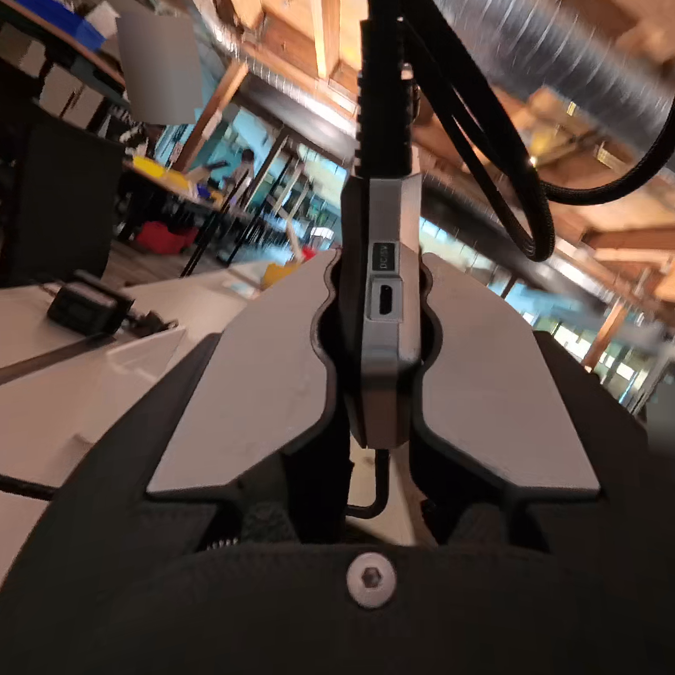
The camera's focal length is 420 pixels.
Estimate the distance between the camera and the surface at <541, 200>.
103 mm
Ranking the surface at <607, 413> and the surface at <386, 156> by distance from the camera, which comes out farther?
The surface at <386, 156>
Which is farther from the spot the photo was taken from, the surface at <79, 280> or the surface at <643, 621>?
The surface at <79, 280>
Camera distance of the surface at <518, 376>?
80 mm
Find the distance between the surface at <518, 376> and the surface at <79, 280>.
828 mm
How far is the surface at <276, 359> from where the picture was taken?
90 mm
